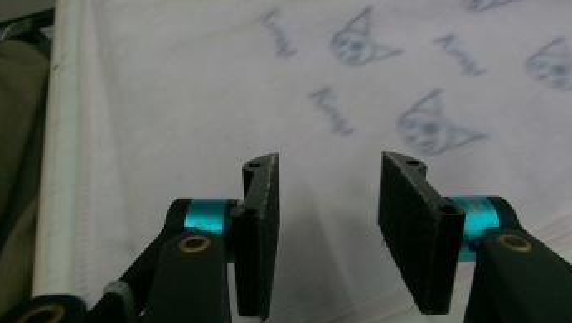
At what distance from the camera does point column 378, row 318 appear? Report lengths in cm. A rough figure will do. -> 11 centimeters.
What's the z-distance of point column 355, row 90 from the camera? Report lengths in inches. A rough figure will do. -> 6 inches.
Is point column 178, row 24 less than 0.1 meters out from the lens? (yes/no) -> No.
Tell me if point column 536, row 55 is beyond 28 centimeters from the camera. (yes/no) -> No.
